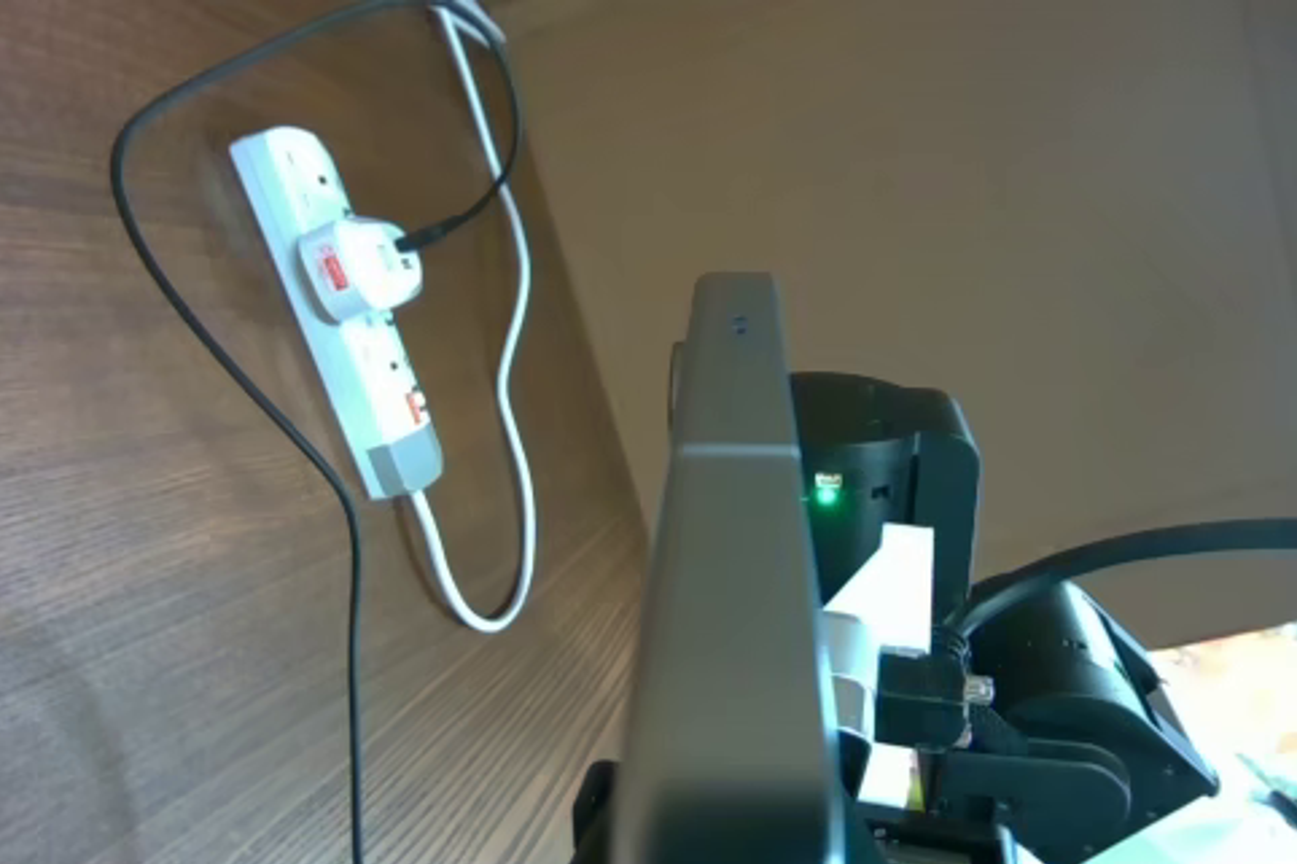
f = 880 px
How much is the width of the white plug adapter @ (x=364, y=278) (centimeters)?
roughly 4.6 cm
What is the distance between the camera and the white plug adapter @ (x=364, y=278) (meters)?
The depth is 0.441 m.
